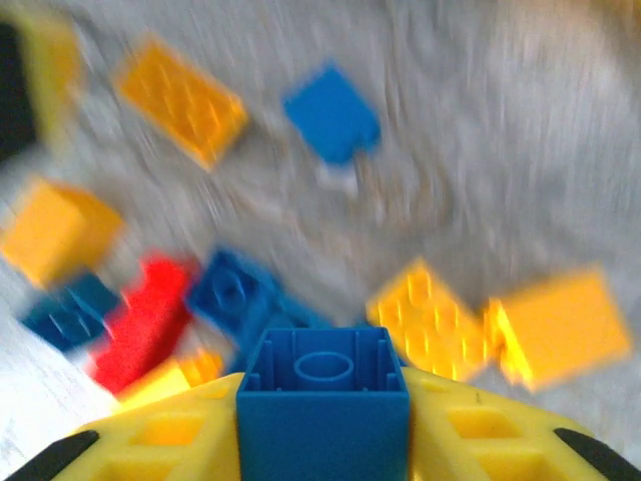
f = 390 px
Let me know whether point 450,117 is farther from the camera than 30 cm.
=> No
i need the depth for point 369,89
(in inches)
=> ~7.6 in
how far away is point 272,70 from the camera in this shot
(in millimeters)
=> ~201 mm
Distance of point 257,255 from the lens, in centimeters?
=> ~19.5 cm
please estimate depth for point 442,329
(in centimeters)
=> ~15.8 cm
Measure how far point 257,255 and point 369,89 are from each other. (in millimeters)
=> ~99 mm
